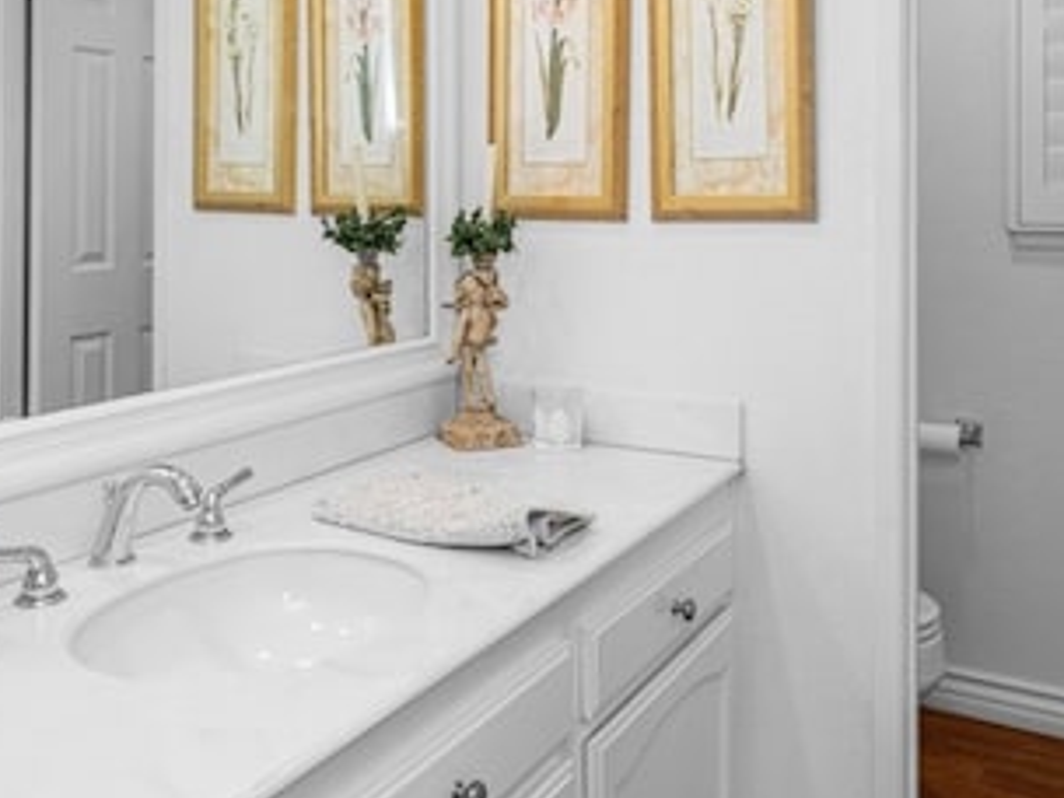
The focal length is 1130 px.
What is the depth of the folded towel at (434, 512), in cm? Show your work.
Edges: (313, 507), (528, 526)
True size ≈ 29.8 cm
Size in the image = √((528 - 313)² + (526 - 507)²) = 216 px
Depth = focal length × true size / size in the image = 1130 × 29.8 / 216 = 155.9 cm
